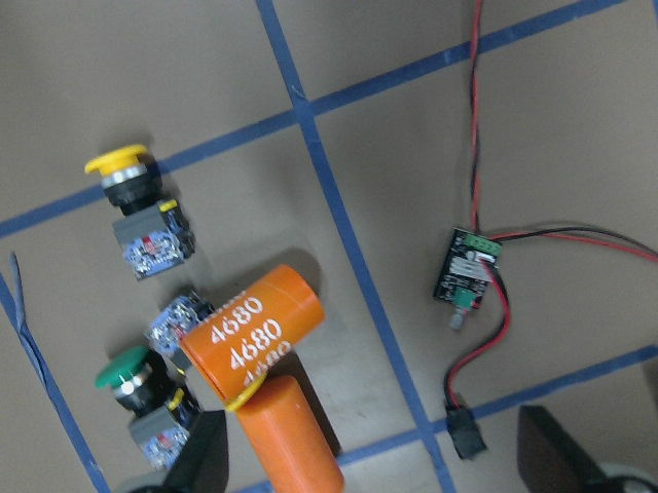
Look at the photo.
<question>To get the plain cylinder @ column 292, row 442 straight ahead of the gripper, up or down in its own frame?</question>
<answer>Down.</answer>
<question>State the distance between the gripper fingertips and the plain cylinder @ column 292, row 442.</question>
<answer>0.169 m.</answer>
